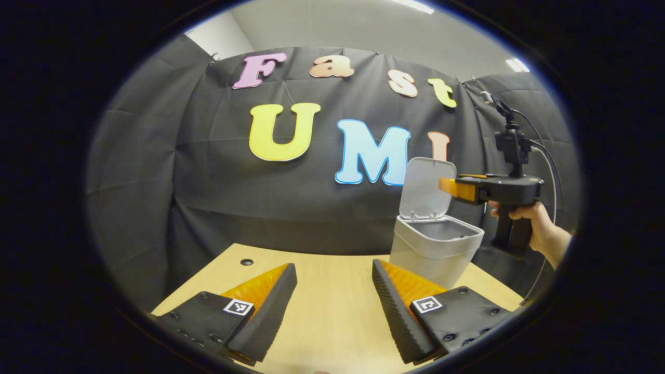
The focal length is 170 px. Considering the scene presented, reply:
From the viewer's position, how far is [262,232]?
2.544 ft

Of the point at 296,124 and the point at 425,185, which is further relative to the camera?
the point at 296,124

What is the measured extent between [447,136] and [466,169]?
318mm

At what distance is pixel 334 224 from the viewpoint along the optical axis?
0.798 meters

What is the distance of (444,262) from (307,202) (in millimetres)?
626

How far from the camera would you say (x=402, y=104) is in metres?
0.771

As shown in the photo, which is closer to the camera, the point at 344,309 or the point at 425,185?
the point at 344,309

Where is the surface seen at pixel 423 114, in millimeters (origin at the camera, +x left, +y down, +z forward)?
(-569, -538, 794)

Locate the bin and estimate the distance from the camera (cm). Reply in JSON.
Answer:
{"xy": [434, 250], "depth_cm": 30.4}

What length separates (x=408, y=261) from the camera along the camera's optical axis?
1.246 feet

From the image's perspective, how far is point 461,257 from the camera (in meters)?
0.295

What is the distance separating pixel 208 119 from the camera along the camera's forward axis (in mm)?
653

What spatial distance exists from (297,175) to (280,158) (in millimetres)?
124

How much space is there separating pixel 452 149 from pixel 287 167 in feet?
3.415

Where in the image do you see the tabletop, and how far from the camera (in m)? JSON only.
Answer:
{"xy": [333, 270], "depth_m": 0.640}

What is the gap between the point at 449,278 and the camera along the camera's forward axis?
0.309 meters

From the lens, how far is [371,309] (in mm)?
395

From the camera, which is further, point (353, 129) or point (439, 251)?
point (353, 129)

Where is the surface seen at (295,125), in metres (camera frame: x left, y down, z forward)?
(0.167, -0.361, 0.727)
